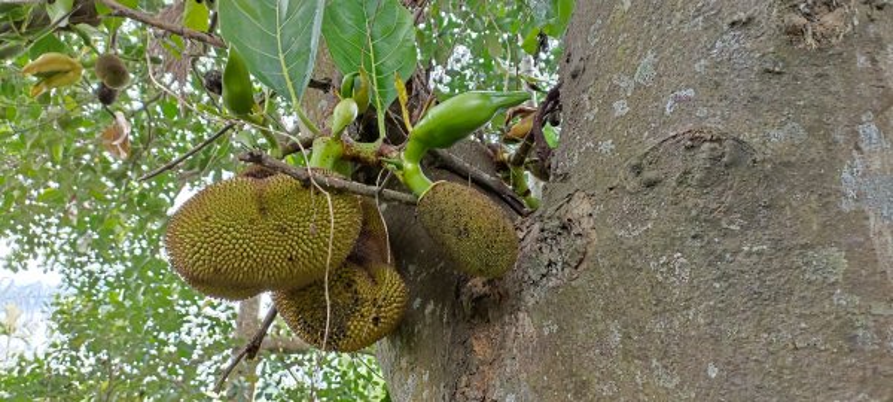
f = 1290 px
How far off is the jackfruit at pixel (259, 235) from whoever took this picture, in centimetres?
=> 132.7
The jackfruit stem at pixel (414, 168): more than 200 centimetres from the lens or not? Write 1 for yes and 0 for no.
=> 0
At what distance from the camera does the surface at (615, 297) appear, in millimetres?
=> 1152
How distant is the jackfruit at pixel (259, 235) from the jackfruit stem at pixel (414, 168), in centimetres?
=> 18.0
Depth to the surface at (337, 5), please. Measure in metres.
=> 1.478
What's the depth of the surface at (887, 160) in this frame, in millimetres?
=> 1121
